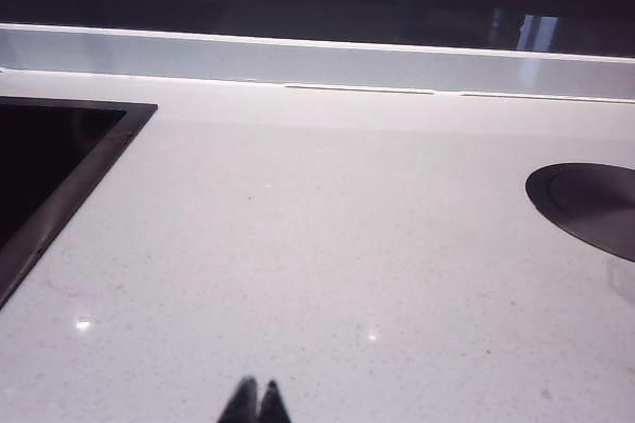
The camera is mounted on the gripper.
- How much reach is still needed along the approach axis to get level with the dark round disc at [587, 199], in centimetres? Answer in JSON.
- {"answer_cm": 27.7}
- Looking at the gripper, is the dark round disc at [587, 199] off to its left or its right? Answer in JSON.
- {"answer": "right"}
